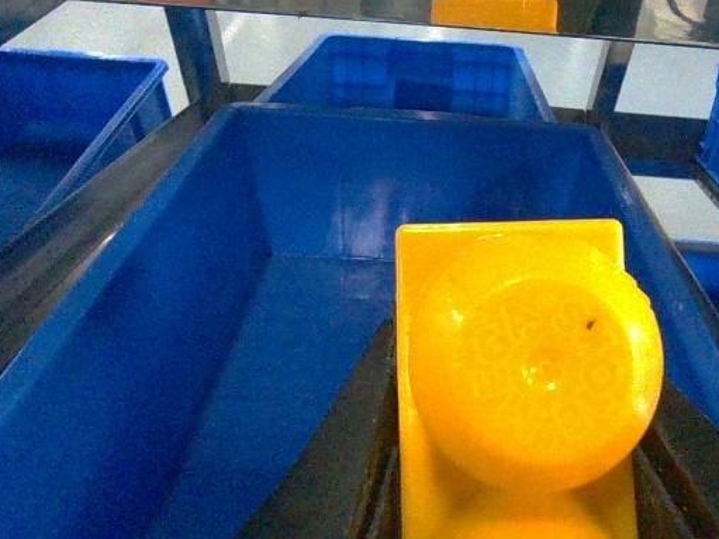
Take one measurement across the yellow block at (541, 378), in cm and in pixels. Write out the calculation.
True span ≈ 3.2 cm
Opposite edges: (397, 378), (662, 378)
Span in the image = 662 - 397 = 265 px
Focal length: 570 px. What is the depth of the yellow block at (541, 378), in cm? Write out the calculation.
Distance from the camera = focal length · true span / span in the image = 570 · 3.2 / 265 = 6.9 cm
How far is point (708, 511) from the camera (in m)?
0.061
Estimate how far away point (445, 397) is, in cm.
6.6
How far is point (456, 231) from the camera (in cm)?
7.8
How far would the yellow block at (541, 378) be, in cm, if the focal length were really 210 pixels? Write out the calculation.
Distance from the camera = focal length · true span / span in the image = 210 · 3.2 / 265 = 2.5 cm
